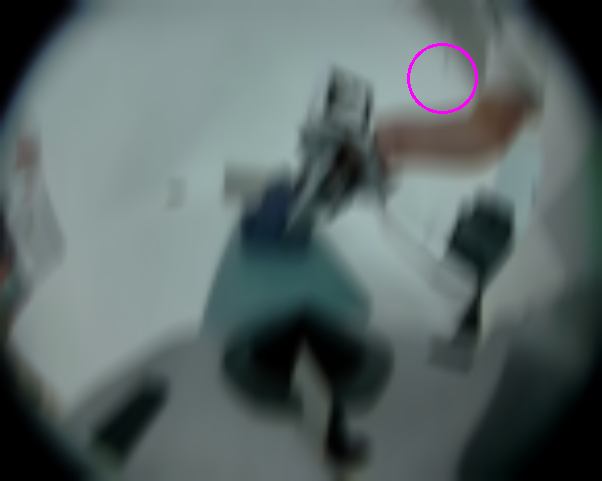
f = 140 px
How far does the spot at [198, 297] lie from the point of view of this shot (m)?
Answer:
0.115 m
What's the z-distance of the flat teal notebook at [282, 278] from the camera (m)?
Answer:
0.142 m
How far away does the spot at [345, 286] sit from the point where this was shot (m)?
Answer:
0.143 m
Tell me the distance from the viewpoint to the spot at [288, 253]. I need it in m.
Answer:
0.175 m
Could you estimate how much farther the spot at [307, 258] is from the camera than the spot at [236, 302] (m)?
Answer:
0.055 m
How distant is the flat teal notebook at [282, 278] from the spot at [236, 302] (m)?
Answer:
0.050 m
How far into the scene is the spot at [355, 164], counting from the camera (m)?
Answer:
0.145 m
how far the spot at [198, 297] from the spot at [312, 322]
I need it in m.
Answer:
0.111 m
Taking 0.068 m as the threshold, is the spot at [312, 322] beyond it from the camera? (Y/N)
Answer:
Y
